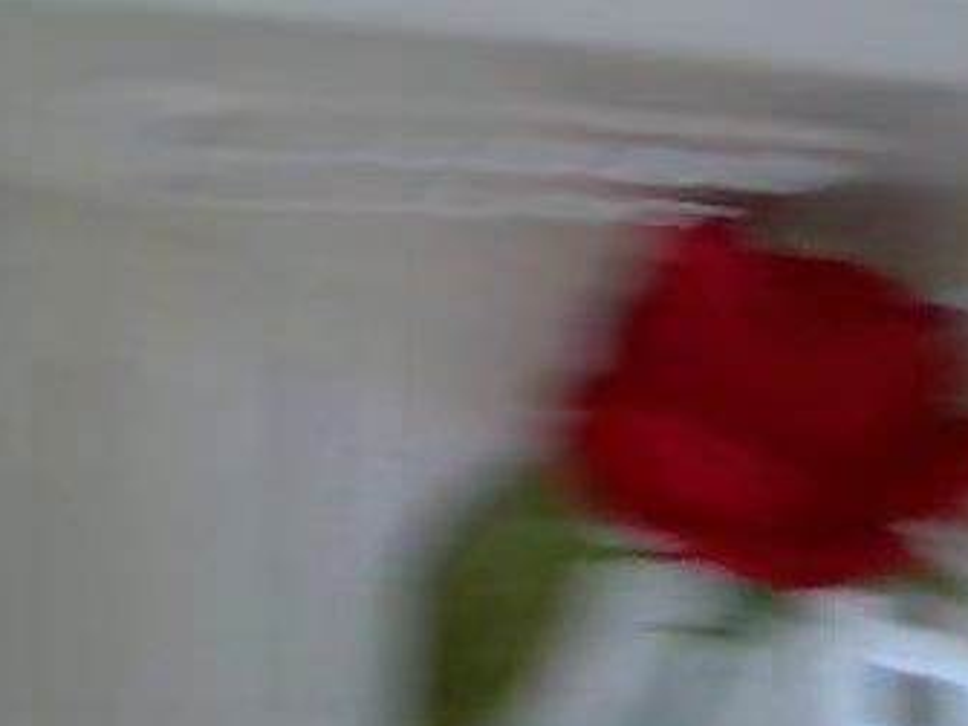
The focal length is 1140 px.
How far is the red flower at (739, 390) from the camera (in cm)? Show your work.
Physical size ≈ 7.5 cm
Edge pixels: (623, 322), (954, 517)
Apparent size = √((954 - 623)² + (517 - 322)²) = 384 px
Distance = focal length · physical size / apparent size = 1140 · 7.5 / 384 = 22.3 cm
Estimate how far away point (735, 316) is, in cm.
21.5
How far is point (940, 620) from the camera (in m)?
0.251
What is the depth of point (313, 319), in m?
0.251
